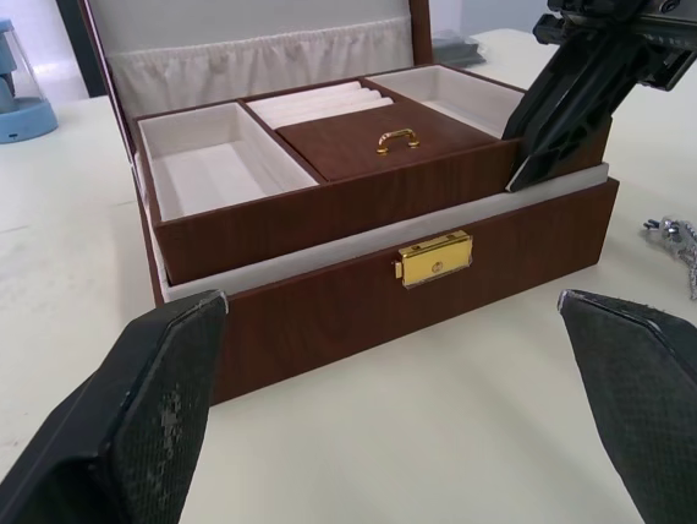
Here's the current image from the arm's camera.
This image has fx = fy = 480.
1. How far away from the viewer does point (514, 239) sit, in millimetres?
Its depth is about 232 mm.
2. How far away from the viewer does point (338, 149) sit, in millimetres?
Its depth is about 229 mm.
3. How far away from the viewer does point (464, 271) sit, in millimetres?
Its depth is about 227 mm.
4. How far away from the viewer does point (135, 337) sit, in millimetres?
Its depth is about 72 mm.
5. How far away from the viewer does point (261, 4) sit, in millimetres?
Its depth is about 326 mm.
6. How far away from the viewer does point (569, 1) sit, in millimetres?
Its depth is about 205 mm.
